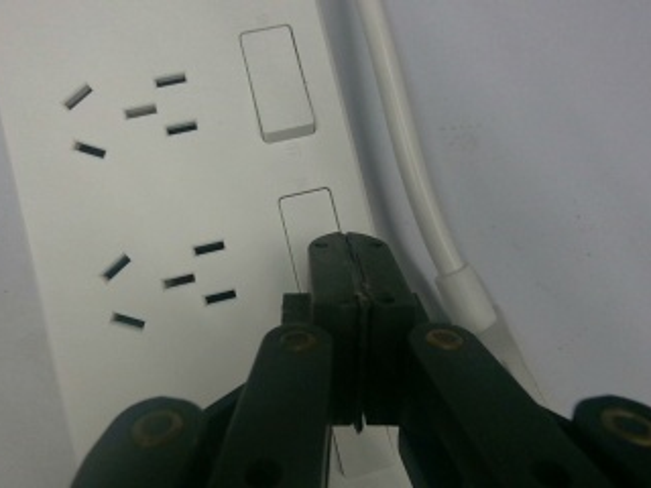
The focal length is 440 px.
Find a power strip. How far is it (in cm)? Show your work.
Pixel: (186, 167)
Edge pixels: (27, 229), (355, 157)
Size in pixels = √((355 - 27)² + (229 - 157)²) = 336 px
Real size ≈ 8.3 cm
Distance from the camera = focal length × real size / size in pixels = 440 × 8.3 / 336 = 10.9 cm
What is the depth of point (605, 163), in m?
0.143
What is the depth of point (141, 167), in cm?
11.0
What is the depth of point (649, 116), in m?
0.145
